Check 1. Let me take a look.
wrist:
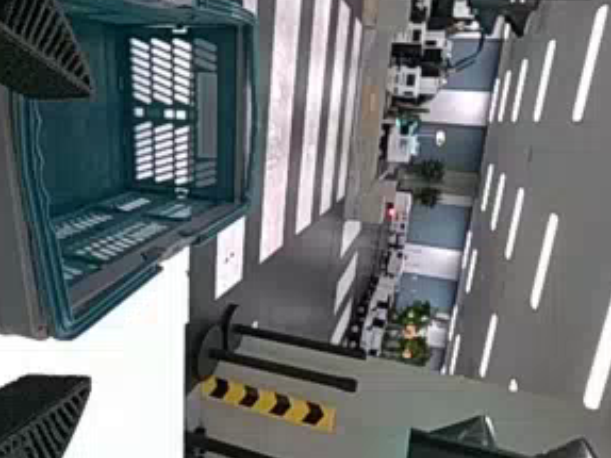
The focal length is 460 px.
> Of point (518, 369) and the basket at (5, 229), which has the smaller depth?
the basket at (5, 229)
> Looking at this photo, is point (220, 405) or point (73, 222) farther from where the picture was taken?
point (220, 405)
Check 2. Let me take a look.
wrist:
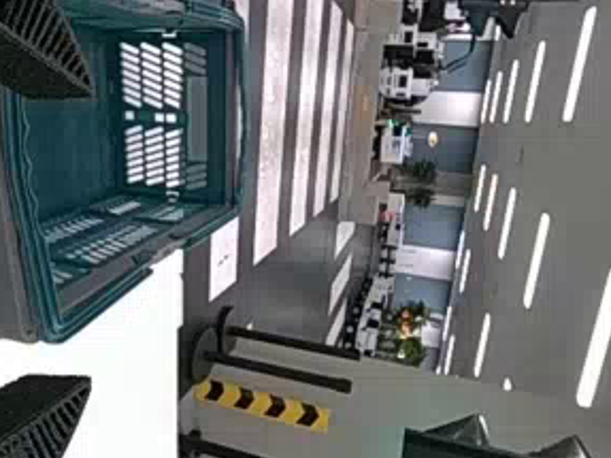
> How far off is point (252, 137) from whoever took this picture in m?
around 3.03 metres
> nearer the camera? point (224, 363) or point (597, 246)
point (224, 363)
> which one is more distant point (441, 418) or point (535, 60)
point (535, 60)
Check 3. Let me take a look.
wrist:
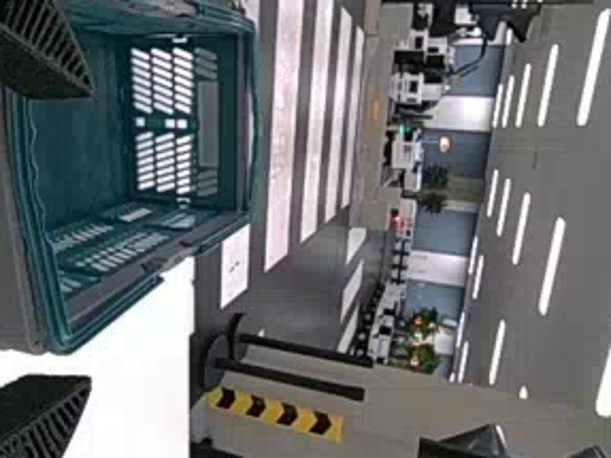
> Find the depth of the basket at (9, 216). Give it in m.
around 0.21 metres
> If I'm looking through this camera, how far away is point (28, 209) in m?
around 0.22 metres
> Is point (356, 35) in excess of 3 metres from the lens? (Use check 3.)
yes
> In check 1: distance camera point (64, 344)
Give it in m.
around 0.47 metres
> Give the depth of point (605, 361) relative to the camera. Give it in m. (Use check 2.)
around 3.76 metres
